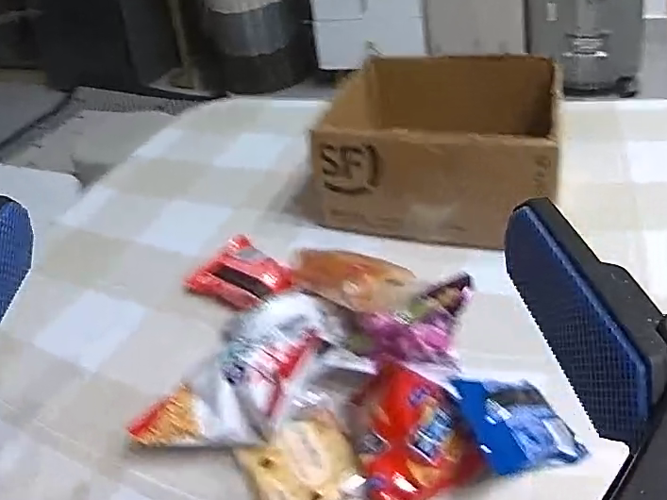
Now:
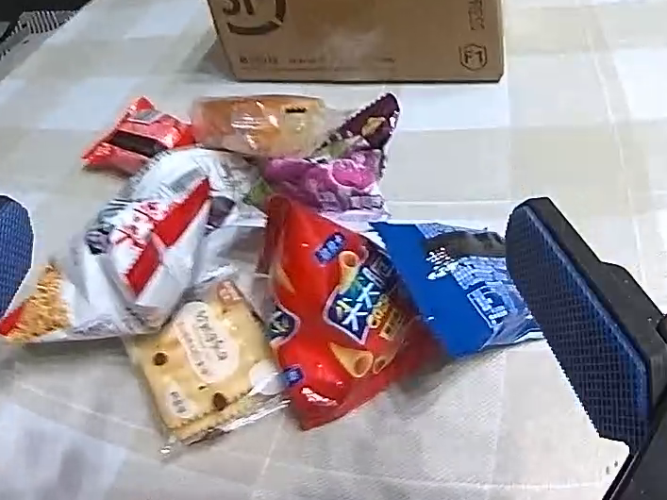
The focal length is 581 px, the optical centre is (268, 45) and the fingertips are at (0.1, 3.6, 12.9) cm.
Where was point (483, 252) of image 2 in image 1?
[526, 402]
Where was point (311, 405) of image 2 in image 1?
out of view
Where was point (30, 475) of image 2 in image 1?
out of view
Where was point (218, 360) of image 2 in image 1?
[315, 467]
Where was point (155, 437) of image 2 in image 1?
out of view
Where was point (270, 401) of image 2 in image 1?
[353, 499]
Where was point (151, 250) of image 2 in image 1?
[278, 385]
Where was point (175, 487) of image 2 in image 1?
out of view
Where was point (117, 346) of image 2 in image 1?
[227, 450]
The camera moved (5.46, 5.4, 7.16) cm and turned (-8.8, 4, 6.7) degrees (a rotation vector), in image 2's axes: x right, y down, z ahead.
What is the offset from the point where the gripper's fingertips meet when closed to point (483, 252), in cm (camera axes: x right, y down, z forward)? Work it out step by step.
In image 1: (526, 402)
Lens distortion: too large to triangulate
Depth: about 20.6 cm
Right of the camera: about 8.4 cm
Down from the camera: about 8.1 cm
Offset = (right, down, depth) - fingertips = (8.4, 8.1, 20.6) - (0.1, 3.6, 12.9) = (8.3, 4.5, 7.7) cm
Would closing now pinch that exact spot? no
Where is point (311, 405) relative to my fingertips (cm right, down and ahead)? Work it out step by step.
In image 1: out of view, so can't triangulate
Depth: about 19.6 cm
Right of the camera: about 1.7 cm
Down from the camera: about 14.1 cm
Offset = (right, down, depth) - fingertips = (1.7, 14.1, 19.6) - (0.1, 3.6, 12.9) = (1.6, 10.5, 6.7) cm
Would closing now pinch that exact spot? no
